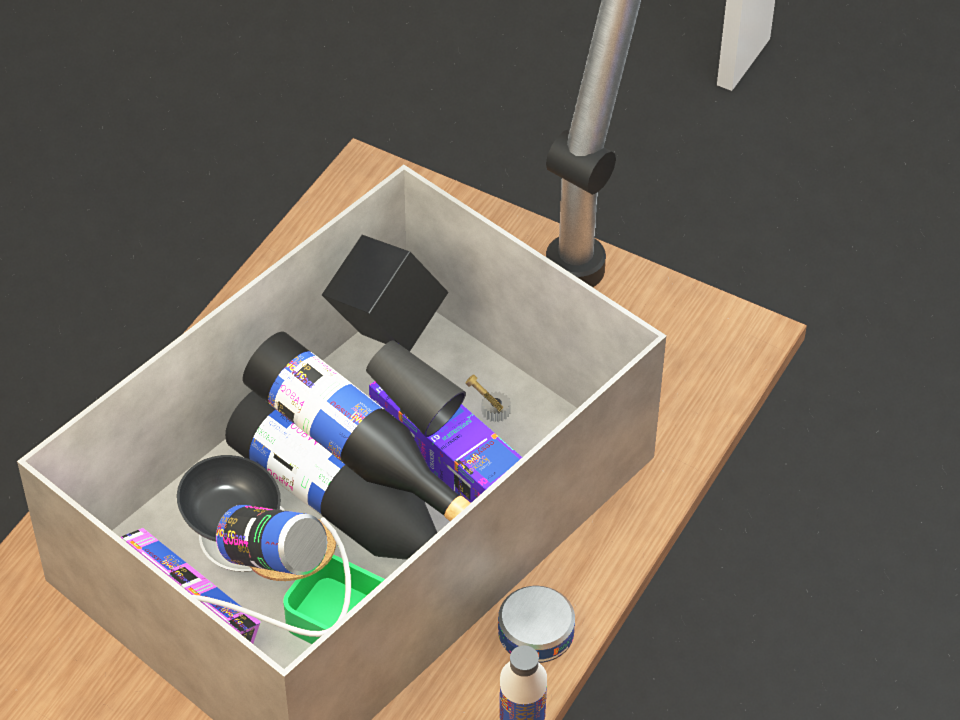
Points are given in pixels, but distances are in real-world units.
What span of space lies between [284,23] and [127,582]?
2063 millimetres

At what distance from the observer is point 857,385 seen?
3.77 m

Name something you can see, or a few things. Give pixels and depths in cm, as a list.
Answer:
- box (385, 292): 264.3 cm
- bottle (345, 421): 257.4 cm

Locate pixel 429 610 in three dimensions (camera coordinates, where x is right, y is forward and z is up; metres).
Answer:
(-0.054, 2.484, -0.268)

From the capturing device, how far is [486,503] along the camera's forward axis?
2450 mm

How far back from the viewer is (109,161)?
408.9 cm

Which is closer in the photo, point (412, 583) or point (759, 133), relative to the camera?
point (412, 583)

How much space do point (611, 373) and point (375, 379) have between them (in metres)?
0.28

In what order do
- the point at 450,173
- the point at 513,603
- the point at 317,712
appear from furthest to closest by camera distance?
1. the point at 450,173
2. the point at 513,603
3. the point at 317,712

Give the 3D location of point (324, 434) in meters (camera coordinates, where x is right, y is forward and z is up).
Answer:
(-0.173, 2.586, -0.083)

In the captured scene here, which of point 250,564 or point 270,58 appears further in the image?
point 270,58

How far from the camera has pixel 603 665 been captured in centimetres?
341.9

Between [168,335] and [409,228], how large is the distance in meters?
1.10

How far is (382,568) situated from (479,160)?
1570 mm

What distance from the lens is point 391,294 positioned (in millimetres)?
2650

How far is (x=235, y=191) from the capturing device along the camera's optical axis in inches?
159.17

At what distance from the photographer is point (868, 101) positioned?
4198 millimetres

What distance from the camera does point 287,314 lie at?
2722mm
